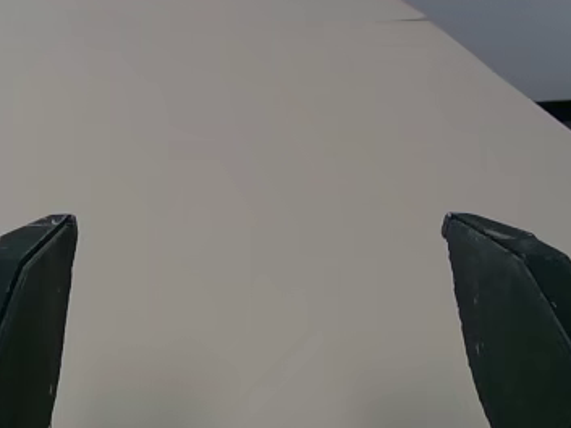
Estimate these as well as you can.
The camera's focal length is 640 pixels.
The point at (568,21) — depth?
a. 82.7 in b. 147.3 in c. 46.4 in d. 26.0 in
c
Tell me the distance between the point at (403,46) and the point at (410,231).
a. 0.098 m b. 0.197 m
b
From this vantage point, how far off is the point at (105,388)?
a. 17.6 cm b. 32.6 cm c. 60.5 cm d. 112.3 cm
a
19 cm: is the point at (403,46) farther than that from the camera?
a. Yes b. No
a
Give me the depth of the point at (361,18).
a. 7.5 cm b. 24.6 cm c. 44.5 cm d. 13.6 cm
c
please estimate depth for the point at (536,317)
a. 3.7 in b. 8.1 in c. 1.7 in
a
